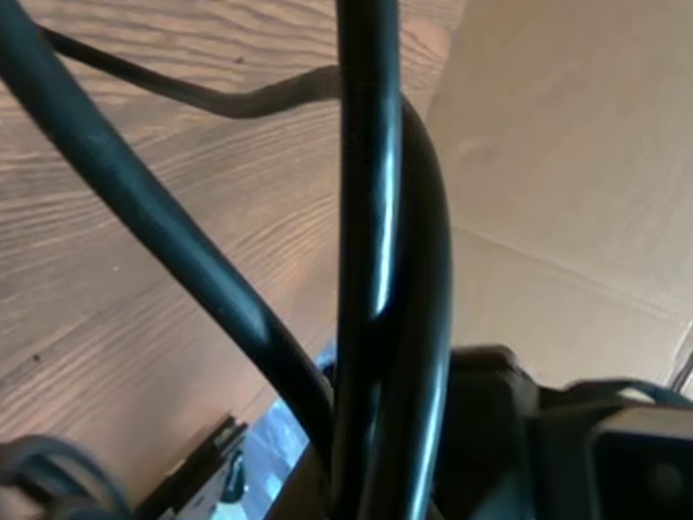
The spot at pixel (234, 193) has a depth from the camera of 0.42 m.
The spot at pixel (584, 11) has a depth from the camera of 0.78 m.
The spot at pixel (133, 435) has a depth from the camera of 0.43 m.
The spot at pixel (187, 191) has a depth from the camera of 0.36 m.
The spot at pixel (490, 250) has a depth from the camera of 0.91 m.
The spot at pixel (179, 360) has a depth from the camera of 0.45 m.
